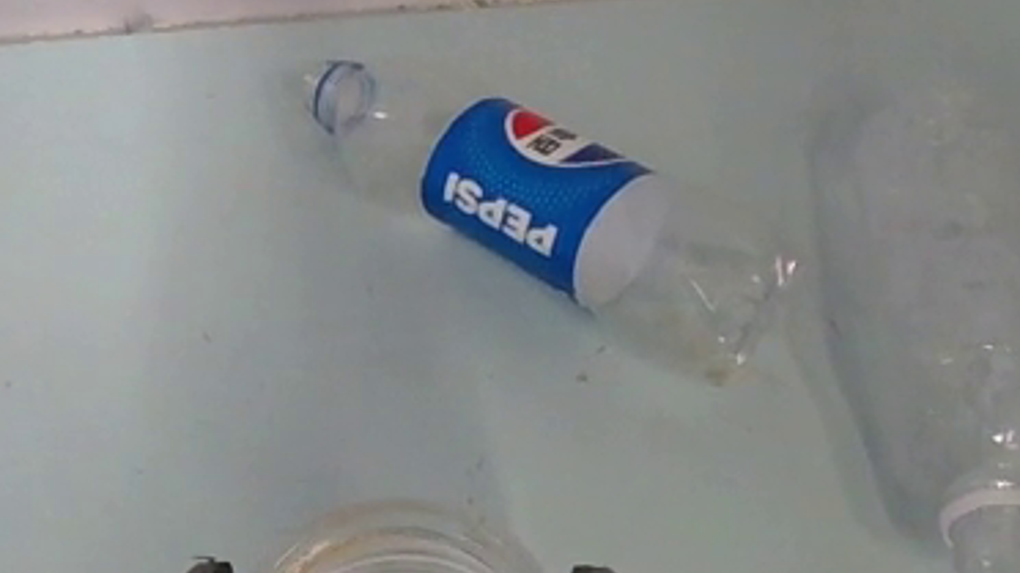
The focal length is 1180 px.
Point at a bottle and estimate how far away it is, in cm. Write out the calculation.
Pixel: (642, 245)
Edge pixels: (509, 258), (572, 133)
Apparent size = √((572 - 509)² + (258 - 133)²) = 140 px
Real size ≈ 5.2 cm
Distance from the camera = focal length · real size / apparent size = 1180 · 5.2 / 140 = 43.8 cm
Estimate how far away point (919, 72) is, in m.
0.567
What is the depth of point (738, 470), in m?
0.420
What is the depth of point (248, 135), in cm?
53.1
